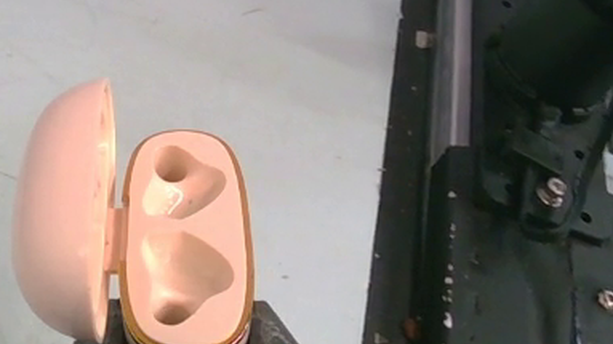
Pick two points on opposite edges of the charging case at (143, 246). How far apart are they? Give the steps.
True size ≈ 4.2 cm
Opposite edges: (18, 182), (251, 302)
Size in pixels = sqrt((251 - 18)^2 + (302 - 182)^2) = 262 px
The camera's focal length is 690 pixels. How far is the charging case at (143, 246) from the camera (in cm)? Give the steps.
Depth = focal length * true size / size in pixels = 690 * 4.2 / 262 = 11.1 cm
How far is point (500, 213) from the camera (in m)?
0.320
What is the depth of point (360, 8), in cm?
38.0
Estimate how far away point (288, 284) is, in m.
0.276
